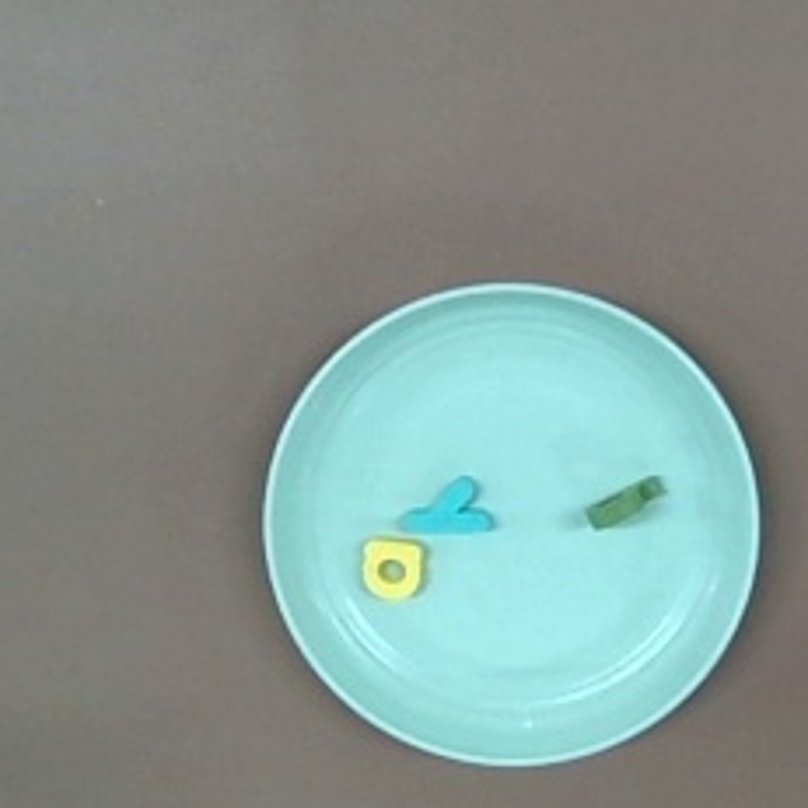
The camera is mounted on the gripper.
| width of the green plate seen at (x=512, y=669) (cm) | 20.1 |
